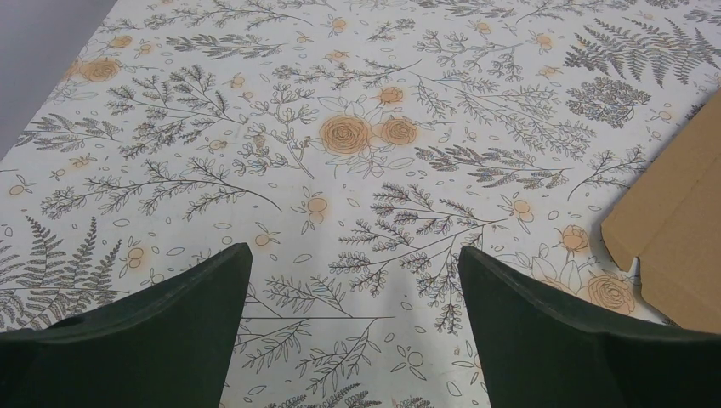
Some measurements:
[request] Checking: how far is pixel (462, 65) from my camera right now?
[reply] About 32.2 centimeters
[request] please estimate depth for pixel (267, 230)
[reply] About 23.5 centimeters
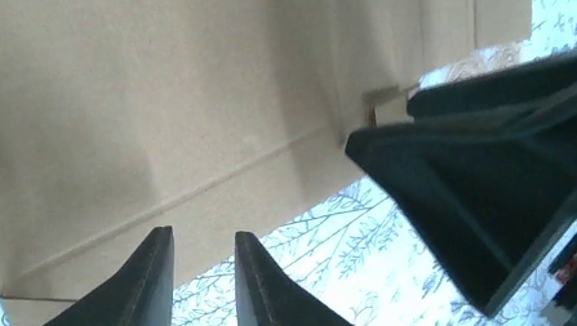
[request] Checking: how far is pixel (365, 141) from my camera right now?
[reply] About 20.9 centimeters
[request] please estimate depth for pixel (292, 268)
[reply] About 22.6 centimeters
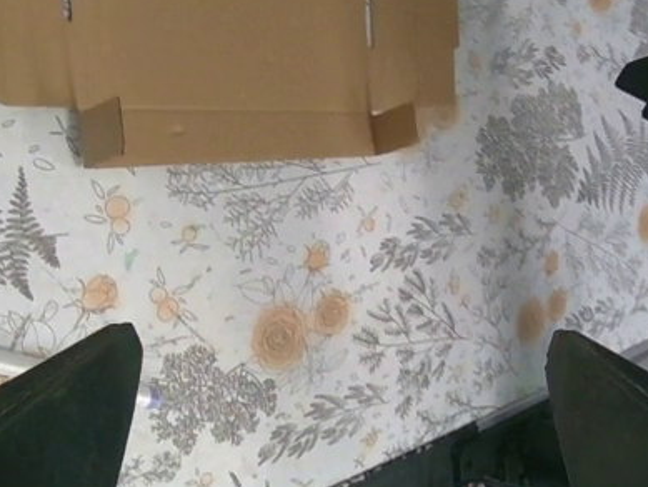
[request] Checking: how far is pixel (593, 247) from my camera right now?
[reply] About 66.1 centimeters
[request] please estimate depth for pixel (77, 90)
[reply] About 34.8 centimeters
